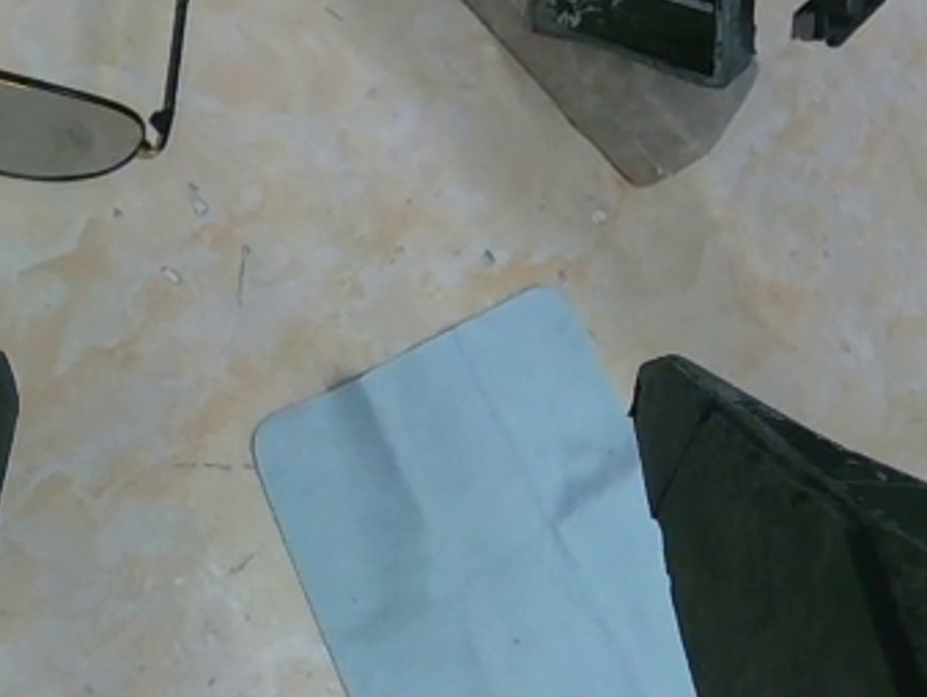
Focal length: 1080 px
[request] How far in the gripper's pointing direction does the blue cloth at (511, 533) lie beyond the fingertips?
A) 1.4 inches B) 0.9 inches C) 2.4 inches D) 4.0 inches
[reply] C) 2.4 inches
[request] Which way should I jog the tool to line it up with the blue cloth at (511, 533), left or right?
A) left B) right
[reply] B) right
